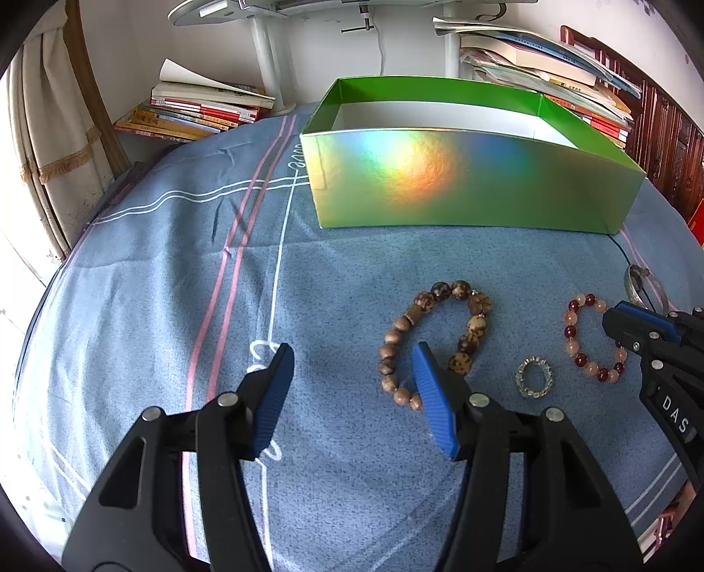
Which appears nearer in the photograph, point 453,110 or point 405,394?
point 405,394

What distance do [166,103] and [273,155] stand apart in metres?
0.28

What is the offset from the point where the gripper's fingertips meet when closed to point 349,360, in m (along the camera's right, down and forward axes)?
(-0.001, 0.006, 0.001)

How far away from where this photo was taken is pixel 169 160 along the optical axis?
14.44 inches

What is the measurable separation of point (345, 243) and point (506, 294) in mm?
110

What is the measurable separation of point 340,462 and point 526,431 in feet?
0.26

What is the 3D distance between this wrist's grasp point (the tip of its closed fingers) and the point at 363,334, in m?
0.01

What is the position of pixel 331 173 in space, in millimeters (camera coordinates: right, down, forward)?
(-12, -64, 155)

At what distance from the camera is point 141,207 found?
0.28 metres

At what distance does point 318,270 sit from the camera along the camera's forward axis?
0.17 m

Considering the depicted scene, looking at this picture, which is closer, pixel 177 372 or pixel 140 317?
pixel 177 372

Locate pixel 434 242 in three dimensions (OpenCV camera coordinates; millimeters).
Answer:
(56, -25, 176)

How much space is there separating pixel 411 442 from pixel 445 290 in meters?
0.08

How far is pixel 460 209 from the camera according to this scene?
17.0 centimetres

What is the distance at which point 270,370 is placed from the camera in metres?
0.10

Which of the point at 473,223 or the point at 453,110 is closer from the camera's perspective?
the point at 473,223

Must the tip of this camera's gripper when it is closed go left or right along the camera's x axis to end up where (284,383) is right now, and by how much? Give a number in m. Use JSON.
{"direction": "left", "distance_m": 0.027}

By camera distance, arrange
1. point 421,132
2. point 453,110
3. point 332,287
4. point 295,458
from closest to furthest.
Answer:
point 295,458 → point 421,132 → point 332,287 → point 453,110

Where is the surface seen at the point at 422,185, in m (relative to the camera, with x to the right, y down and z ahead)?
(0.044, -0.058, 0.157)

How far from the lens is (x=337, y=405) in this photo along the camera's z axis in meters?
0.12

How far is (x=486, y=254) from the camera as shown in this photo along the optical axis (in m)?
0.17

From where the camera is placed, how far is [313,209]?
21.3 centimetres

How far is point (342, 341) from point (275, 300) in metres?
0.05

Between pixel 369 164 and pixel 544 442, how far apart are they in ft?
0.51

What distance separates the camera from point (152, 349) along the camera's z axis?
0.14 metres

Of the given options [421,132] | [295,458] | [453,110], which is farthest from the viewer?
[453,110]

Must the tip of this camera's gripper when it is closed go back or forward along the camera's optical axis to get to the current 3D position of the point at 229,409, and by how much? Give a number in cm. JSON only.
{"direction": "back", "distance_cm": 6.1}
